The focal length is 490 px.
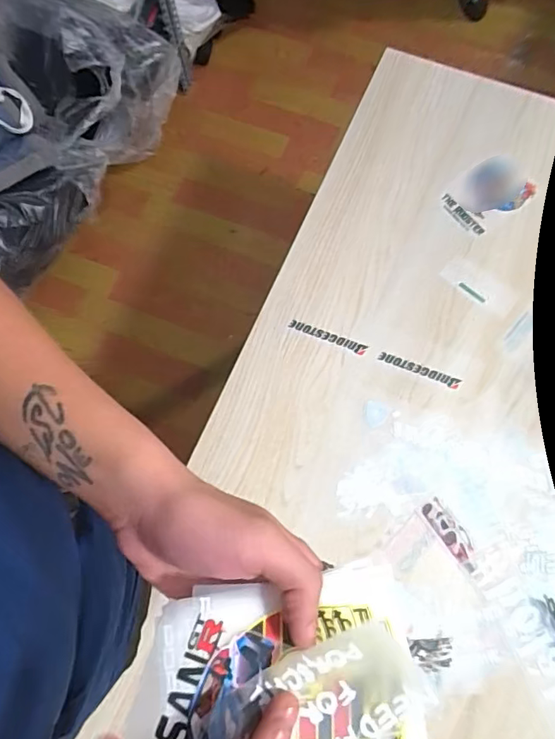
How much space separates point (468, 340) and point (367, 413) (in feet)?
0.49

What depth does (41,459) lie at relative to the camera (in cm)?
27.0

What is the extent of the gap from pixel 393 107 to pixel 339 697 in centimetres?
67.5

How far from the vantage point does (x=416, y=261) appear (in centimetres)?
60.8

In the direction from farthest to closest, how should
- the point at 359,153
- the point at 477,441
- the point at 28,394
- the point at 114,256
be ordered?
the point at 114,256 → the point at 359,153 → the point at 477,441 → the point at 28,394

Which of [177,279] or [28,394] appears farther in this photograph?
[177,279]

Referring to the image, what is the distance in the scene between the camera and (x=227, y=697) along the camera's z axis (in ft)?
0.76

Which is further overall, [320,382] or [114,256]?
[114,256]

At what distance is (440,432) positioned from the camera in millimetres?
552

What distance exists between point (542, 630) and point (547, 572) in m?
0.06

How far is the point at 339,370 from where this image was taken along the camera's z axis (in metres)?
0.58

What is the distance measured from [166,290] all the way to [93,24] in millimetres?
655

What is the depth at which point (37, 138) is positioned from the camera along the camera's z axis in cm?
114.2

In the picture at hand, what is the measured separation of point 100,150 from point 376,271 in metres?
0.97

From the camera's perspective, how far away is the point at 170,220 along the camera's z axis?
58.67 inches

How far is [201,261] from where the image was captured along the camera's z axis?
1.47m

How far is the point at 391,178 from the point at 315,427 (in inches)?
13.16

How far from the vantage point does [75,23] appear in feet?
3.77

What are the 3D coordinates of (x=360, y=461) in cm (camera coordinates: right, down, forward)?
(9.2, 10.2, 54.7)

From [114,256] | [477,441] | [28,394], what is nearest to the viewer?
[28,394]

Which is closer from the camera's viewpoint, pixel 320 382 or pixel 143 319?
pixel 320 382

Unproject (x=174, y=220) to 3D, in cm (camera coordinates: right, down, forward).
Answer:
(-31.0, -44.9, 149.0)

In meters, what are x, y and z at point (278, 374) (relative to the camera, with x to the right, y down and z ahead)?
(0.001, 0.006, 0.580)
